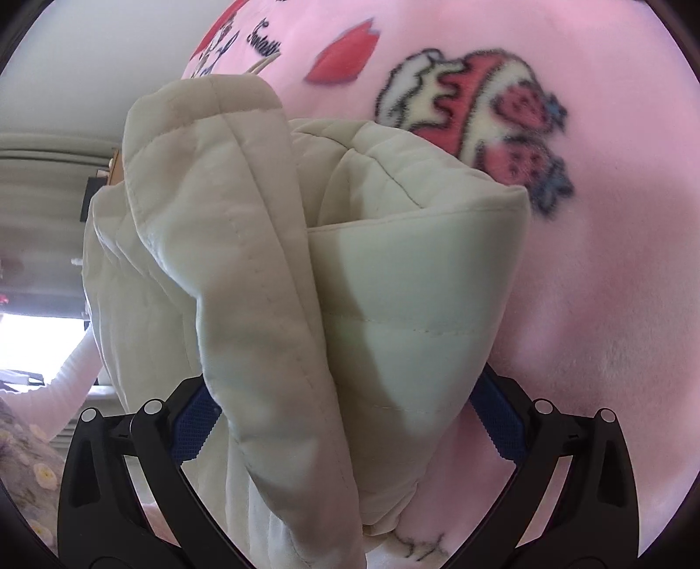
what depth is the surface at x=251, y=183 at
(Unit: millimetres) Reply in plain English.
The depth of the surface at x=251, y=183 is 70 mm.
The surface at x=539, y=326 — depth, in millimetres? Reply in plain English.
In camera coordinates, the surface at x=539, y=326 has a depth of 76 mm.
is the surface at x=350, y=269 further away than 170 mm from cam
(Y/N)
N
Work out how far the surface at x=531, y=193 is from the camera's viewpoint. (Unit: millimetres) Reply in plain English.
The surface at x=531, y=193 is at a depth of 78 mm.
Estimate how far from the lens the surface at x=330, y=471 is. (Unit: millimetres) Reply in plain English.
The range from the camera to the surface at x=330, y=471 is 69 mm.
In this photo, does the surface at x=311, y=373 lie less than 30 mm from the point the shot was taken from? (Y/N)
N
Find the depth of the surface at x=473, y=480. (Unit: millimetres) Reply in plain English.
The z-distance from the camera to the surface at x=473, y=480 is 82 mm.
